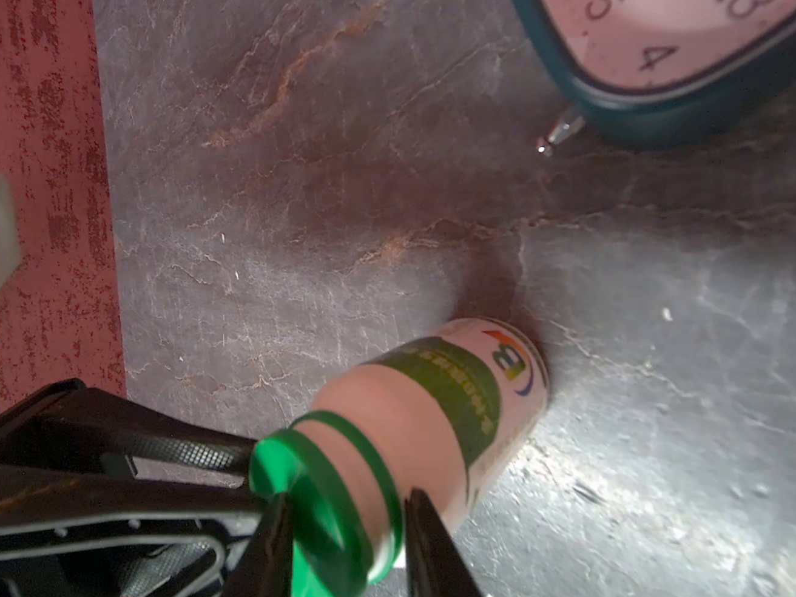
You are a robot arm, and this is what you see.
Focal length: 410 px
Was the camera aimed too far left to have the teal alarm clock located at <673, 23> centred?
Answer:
yes
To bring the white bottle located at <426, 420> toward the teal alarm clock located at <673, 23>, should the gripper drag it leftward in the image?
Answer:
no
